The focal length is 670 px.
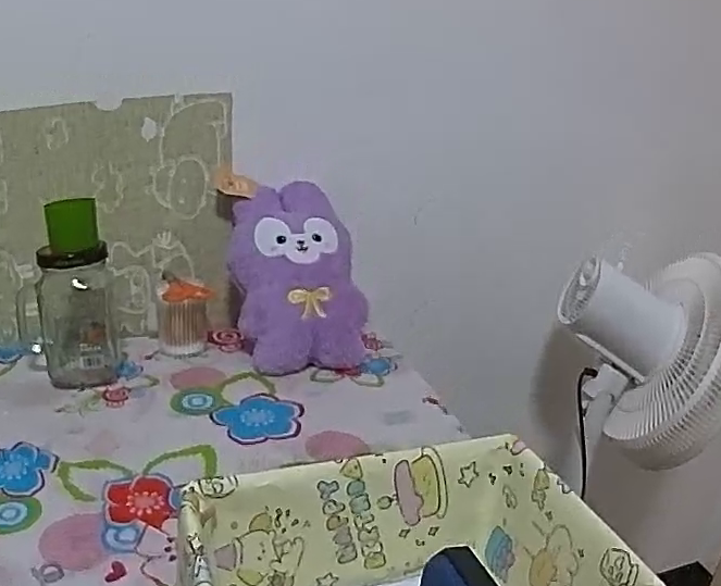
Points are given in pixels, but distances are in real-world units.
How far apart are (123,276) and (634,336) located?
625mm

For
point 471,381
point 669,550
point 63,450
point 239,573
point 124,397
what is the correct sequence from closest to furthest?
point 239,573 → point 63,450 → point 124,397 → point 471,381 → point 669,550

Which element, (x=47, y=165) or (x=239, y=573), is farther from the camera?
(x=47, y=165)

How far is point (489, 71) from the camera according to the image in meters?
0.829

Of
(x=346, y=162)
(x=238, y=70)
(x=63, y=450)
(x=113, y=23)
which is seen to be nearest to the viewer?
(x=63, y=450)

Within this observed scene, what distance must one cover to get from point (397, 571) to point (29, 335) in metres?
0.567

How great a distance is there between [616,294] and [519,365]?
0.233 meters

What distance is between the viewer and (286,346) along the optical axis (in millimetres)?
675

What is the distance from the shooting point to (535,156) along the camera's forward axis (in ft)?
2.894

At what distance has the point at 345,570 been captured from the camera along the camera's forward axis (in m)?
0.357

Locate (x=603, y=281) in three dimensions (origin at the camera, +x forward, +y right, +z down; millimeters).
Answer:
(776, 296, -20)

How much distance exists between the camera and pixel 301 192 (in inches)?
30.06

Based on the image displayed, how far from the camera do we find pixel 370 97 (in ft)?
2.587

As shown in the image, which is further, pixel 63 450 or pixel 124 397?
pixel 124 397

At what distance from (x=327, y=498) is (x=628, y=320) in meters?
0.566

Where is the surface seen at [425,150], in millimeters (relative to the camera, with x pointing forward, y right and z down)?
(830, 87, -177)

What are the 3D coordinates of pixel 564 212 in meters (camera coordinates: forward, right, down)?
(0.921, 0.294, -0.116)

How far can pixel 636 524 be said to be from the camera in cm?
118.8

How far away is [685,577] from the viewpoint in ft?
4.388

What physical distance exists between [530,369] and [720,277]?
326 mm

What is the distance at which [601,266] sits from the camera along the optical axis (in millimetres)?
785

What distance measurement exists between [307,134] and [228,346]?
0.871 ft

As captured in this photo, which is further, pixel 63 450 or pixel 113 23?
pixel 113 23
